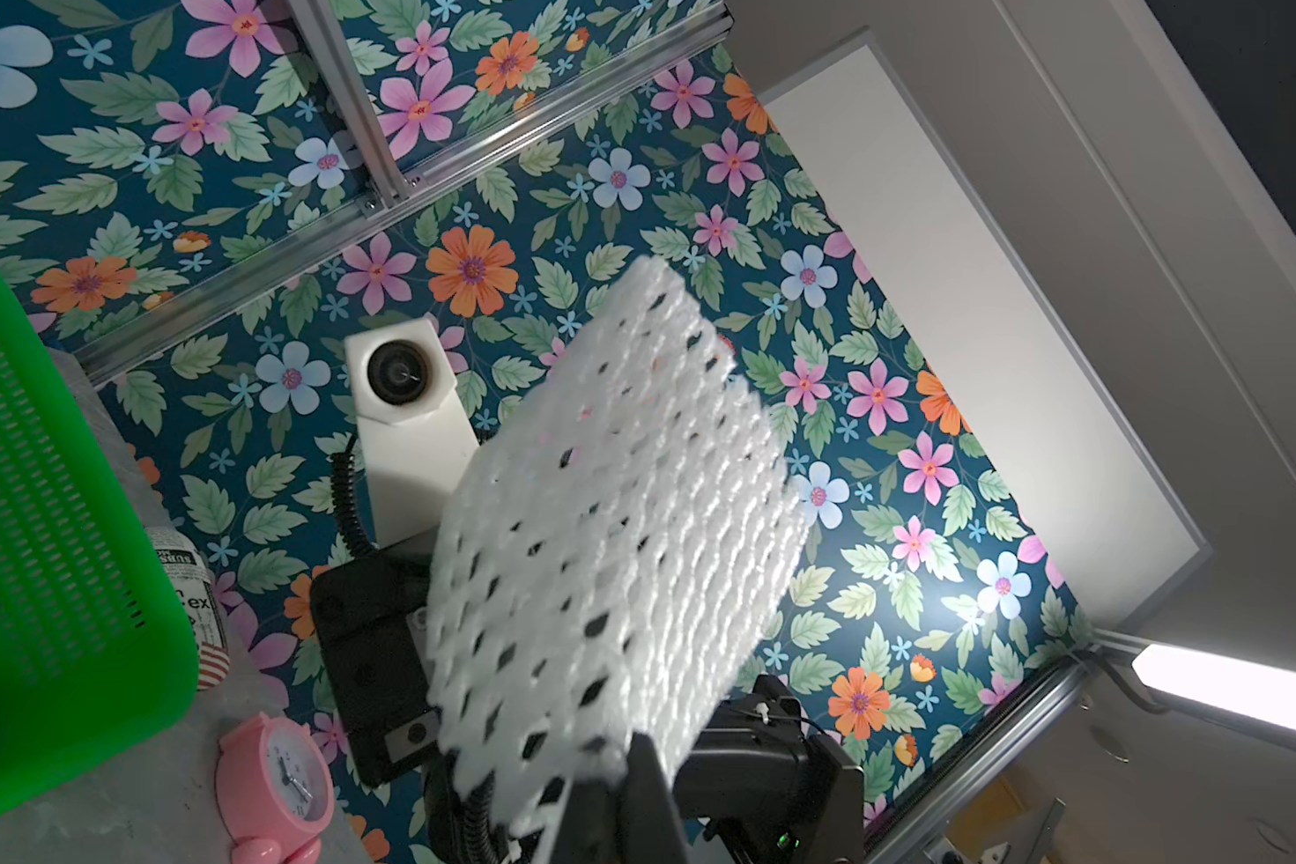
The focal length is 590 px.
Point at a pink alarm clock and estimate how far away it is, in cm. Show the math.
Position in the image: (279, 793)
Opposite edges: (221, 818), (334, 792)
Size in the image = √((334 - 221)² + (818 - 792)²) = 116 px
Actual size ≈ 10.4 cm
Depth = focal length × actual size / size in the image = 590 × 10.4 / 116 = 52.9 cm
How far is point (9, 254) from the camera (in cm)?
51.5
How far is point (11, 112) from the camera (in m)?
0.419
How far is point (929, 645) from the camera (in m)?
0.859
